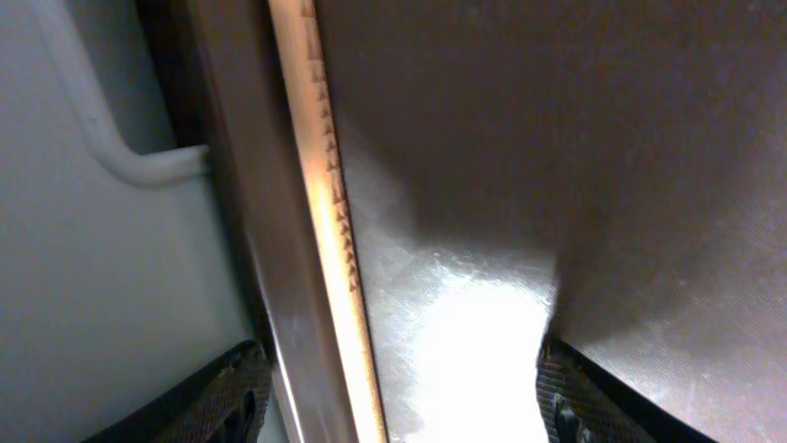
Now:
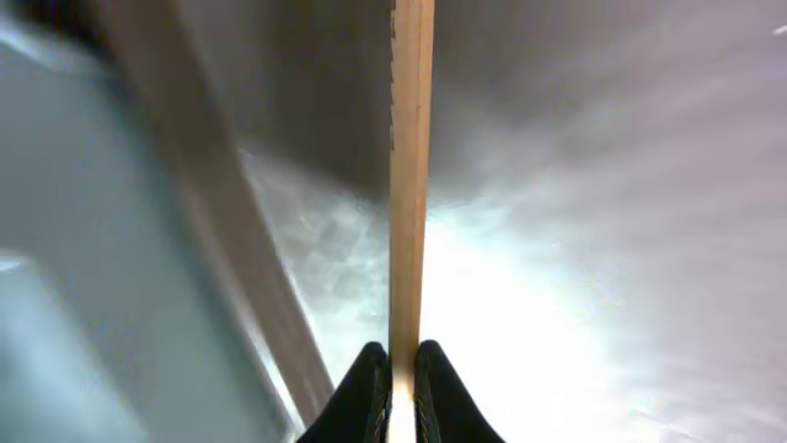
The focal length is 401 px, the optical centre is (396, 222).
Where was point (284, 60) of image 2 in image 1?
[440, 207]
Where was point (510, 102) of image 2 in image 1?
[741, 333]
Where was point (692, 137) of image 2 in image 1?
out of view
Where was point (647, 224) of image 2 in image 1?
out of view
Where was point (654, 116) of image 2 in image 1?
out of view
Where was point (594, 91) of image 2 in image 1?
out of view
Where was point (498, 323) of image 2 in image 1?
out of view
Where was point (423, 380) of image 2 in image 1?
on the gripper
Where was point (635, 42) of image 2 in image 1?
out of view
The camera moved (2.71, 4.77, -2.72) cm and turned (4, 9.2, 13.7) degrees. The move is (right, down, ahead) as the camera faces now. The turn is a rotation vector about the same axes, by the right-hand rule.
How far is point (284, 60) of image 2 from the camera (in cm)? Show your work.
Match in image 1: (440, 207)
Lens distortion: small
Without the rotation = (440, 207) rotated by (-4, -9.2, -13.7) degrees = (375, 233)
Parallax in y = 233 − 60 = 173 px
Pixels from centre = 233 − 222 = 11 px
Depth = (focal length × move down − pixels from centre × move ahead) ÷ parallax = (401 × 4.77 − 11 × (-2.72)) ÷ 173 = (1912.77 − (-29.92)) ÷ 173 = 1942.69 ÷ 173 = 11.2 cm
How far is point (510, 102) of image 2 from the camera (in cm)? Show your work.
Match in image 1: (741, 333)
Lens distortion: small
Without the rotation = (741, 333) rotated by (-4, -9.2, -13.7) degrees = (663, 279)
Parallax in y = 279 − 102 = 177 px
Pixels from centre = 279 − 222 = 57 px
Depth = (focal length × move down − pixels from centre × move ahead) ÷ parallax = (401 × 4.77 − 57 × (-2.72)) ÷ 177 = (1912.77 − (-155.04)) ÷ 177 = 2067.81 ÷ 177 = 11.7 cm
